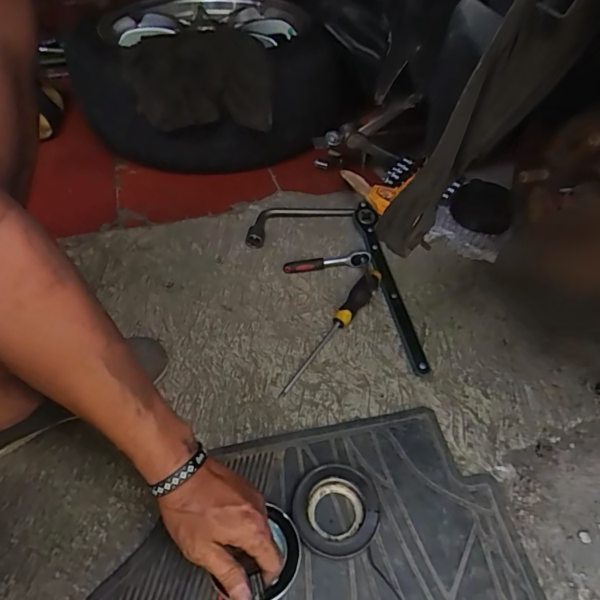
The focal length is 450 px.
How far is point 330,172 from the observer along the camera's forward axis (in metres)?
0.92

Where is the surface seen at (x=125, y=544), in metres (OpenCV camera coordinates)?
(-0.187, 0.261, 0.483)

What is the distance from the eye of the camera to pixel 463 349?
2.168 ft

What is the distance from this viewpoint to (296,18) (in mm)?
1091

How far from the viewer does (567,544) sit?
0.51 m

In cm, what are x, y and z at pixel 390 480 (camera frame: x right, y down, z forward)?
(10.9, 21.6, 54.2)

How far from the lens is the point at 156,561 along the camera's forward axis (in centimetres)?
46.9

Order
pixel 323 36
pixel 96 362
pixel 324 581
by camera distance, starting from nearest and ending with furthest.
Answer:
pixel 96 362 < pixel 324 581 < pixel 323 36

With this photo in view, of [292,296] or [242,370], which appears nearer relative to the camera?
[242,370]

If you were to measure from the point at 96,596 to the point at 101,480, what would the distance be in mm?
116

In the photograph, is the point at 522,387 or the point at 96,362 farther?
the point at 522,387

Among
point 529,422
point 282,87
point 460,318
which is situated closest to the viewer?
point 529,422

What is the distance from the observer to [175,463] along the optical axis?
14.72 inches

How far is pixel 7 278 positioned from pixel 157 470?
0.18m

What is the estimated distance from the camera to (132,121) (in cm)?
87.5

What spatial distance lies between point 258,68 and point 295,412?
2.028ft

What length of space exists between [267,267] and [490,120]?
0.45m

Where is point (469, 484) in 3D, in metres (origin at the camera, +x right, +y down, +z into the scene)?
(0.203, 0.221, 0.540)

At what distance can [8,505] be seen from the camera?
49.8 cm

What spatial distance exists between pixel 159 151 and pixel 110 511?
2.190 feet

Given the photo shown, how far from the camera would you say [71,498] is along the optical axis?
0.51 meters

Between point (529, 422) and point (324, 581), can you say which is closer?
point (324, 581)

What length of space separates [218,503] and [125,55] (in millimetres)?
823
